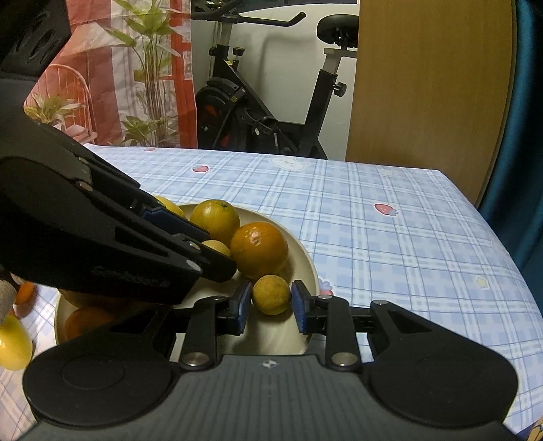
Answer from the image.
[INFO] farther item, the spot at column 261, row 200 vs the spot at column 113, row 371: spot at column 261, row 200
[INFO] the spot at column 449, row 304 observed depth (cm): 16
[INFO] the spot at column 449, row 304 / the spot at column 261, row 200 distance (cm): 23
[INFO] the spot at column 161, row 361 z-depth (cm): 5
